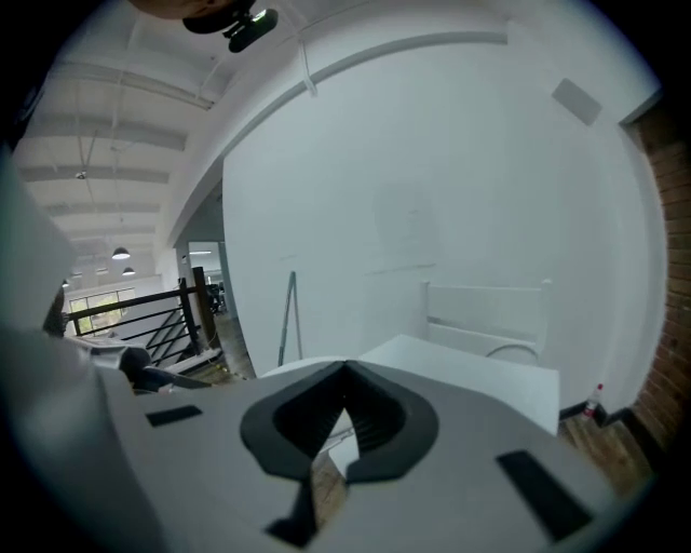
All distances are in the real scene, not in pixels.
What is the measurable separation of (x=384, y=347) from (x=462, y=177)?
650 mm

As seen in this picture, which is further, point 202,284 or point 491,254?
point 202,284

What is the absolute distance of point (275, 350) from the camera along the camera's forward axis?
1.026 m

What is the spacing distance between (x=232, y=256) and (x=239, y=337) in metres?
2.046

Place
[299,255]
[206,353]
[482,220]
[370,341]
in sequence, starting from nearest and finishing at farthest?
[482,220] < [370,341] < [299,255] < [206,353]

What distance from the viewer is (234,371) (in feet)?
4.789

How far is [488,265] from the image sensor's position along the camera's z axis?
47.0cm

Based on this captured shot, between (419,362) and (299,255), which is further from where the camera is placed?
(299,255)

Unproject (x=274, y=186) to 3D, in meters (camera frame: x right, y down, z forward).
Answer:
(-0.420, -0.552, 0.829)

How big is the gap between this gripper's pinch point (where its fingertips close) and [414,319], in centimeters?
58.4

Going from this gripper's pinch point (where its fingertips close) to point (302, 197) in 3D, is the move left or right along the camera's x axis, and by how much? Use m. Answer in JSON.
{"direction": "left", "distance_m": 0.214}

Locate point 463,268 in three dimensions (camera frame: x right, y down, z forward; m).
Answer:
(0.420, -0.044, 0.511)

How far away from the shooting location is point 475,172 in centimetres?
43.6

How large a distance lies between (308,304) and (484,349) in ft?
2.484

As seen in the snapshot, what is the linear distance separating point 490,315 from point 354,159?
2.502 ft

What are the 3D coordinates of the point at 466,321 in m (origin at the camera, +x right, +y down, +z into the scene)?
(0.335, 0.113, 0.387)

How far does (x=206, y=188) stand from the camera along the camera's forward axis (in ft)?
4.599

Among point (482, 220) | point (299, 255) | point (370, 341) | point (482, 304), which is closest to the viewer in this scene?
point (482, 304)

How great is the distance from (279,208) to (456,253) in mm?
890

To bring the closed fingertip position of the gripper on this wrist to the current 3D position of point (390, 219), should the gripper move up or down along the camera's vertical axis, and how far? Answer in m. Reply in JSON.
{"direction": "up", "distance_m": 0.291}

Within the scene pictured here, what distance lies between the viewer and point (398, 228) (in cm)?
59.3

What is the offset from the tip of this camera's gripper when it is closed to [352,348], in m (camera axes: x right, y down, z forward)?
(0.035, 0.274, 0.647)

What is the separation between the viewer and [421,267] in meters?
0.578

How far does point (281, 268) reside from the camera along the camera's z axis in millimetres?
883

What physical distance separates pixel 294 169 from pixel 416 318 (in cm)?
94.6

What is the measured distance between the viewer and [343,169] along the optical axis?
64.5 cm

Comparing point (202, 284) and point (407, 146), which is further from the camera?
point (202, 284)
